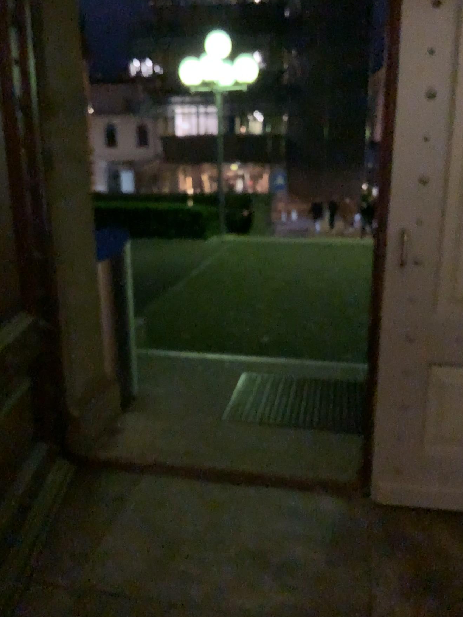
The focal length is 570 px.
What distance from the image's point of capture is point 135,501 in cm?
251

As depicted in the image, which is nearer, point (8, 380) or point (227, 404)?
point (8, 380)

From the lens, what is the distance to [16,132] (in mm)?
2180

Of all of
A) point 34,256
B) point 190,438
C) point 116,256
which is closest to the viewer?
point 34,256

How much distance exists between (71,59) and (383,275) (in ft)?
5.63

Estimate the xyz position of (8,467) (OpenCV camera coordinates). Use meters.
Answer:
(-0.80, 0.57, 2.06)

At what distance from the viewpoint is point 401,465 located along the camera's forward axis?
247 cm

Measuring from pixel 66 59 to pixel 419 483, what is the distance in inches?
96.2

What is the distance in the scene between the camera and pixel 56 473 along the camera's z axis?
245 centimetres

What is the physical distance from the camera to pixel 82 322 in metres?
2.89

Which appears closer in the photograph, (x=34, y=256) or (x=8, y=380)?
(x=8, y=380)

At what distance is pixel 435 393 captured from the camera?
93.1 inches

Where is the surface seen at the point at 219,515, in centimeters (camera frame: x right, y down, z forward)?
(-5, 87, 243)

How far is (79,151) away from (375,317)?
162 centimetres

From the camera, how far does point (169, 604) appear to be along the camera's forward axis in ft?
6.43

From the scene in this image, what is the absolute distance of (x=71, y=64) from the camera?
261 centimetres

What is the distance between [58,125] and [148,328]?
246 cm

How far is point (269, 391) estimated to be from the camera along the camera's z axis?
141 inches

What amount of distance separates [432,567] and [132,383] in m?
2.11

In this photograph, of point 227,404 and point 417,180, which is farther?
point 227,404

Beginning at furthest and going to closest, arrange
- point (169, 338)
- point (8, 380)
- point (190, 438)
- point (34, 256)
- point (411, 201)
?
point (169, 338), point (190, 438), point (34, 256), point (411, 201), point (8, 380)

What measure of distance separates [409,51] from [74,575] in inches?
88.2

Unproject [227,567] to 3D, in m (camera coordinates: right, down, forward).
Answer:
(-0.02, 0.95, 2.12)
